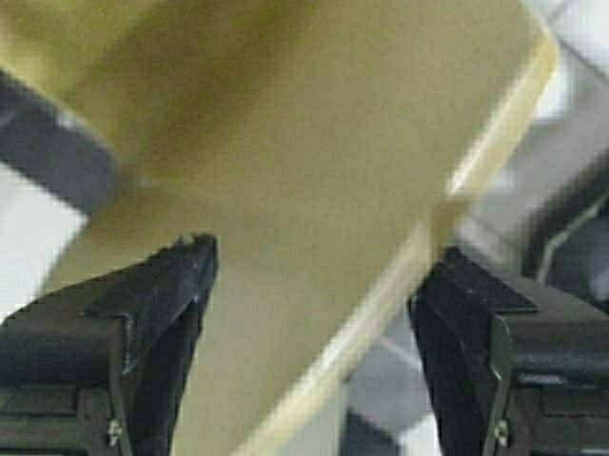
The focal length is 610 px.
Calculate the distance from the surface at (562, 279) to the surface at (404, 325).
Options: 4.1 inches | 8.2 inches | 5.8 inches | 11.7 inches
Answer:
11.7 inches
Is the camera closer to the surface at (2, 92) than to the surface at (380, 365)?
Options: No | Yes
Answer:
Yes
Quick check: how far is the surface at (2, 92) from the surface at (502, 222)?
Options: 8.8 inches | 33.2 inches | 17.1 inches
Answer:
33.2 inches
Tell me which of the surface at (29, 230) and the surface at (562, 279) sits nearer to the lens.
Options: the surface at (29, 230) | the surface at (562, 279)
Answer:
the surface at (29, 230)
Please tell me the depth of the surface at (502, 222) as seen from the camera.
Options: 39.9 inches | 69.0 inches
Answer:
39.9 inches
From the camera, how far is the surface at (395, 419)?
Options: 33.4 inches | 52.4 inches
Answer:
52.4 inches
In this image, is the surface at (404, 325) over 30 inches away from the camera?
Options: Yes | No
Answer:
Yes
